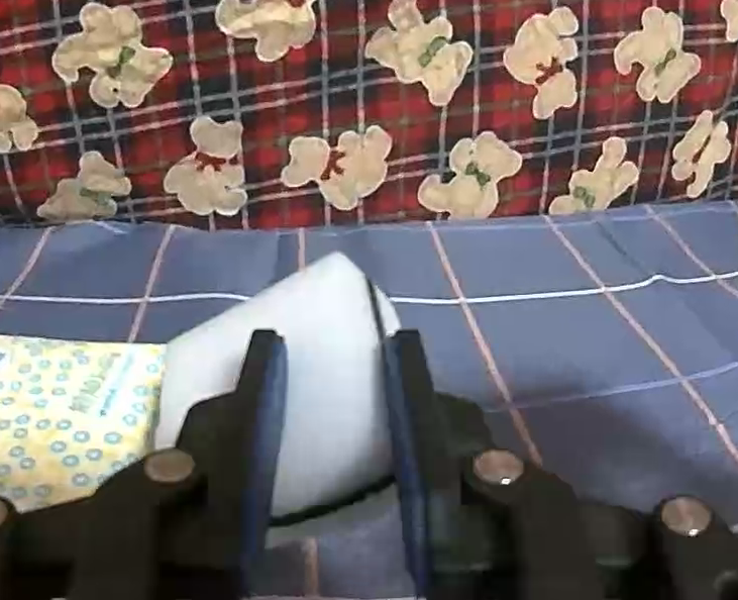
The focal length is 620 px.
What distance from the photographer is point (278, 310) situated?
14.1cm

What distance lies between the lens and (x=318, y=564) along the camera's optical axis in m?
0.195

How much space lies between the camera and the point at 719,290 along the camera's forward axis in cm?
35.1

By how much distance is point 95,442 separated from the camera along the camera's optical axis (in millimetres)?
164

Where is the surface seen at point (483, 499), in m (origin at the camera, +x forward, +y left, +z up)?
(0.077, -0.015, -0.026)

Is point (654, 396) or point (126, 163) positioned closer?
point (654, 396)

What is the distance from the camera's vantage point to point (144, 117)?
368mm

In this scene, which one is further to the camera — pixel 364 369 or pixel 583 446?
pixel 583 446

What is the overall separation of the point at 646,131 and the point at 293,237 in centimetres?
28.1

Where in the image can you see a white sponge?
(294, 393)

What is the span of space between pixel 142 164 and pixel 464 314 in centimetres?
23.2

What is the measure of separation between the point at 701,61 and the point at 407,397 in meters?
0.439

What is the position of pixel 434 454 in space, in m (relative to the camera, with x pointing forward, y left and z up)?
(0.085, -0.009, -0.022)

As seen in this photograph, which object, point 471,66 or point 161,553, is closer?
point 161,553

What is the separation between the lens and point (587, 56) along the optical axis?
1.303 feet

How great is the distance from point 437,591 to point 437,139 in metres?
0.381

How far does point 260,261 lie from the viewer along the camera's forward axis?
380 mm

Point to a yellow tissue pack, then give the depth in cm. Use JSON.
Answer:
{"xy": [1, 443], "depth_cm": 15.7}

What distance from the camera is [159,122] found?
37.1cm
